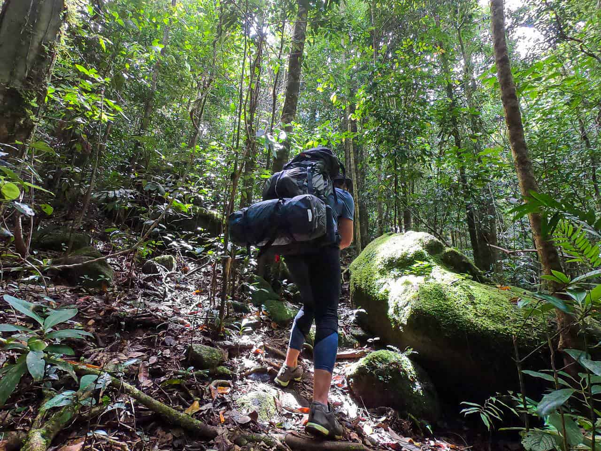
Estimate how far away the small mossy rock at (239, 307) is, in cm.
386.7
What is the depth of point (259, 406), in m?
2.182
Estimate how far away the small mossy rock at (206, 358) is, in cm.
238.9
